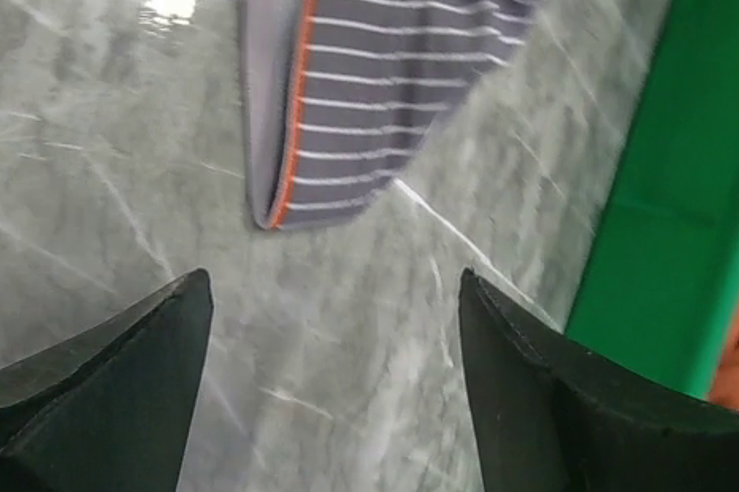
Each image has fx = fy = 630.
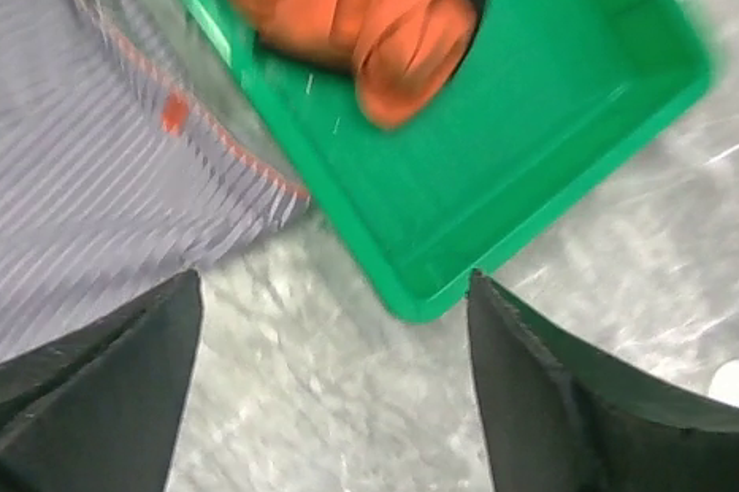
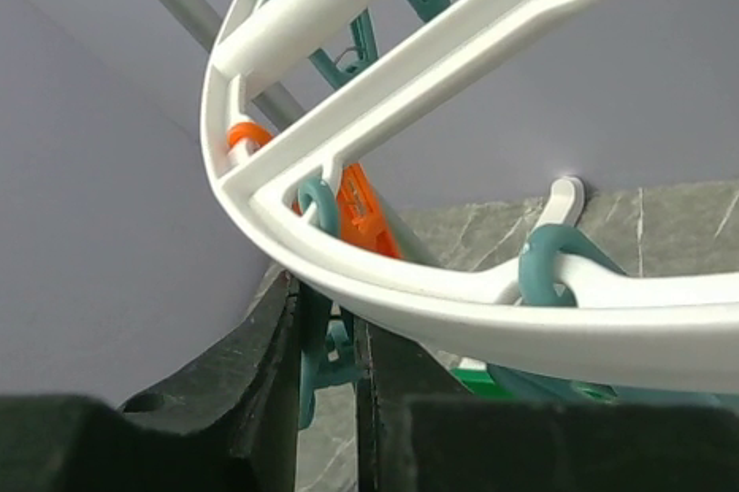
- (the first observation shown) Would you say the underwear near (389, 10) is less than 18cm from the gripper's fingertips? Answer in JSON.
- {"value": true}
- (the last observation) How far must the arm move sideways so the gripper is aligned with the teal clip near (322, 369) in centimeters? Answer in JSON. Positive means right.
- {"right_cm": -0.1}
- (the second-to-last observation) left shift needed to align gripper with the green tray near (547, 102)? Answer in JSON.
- {"value": false}
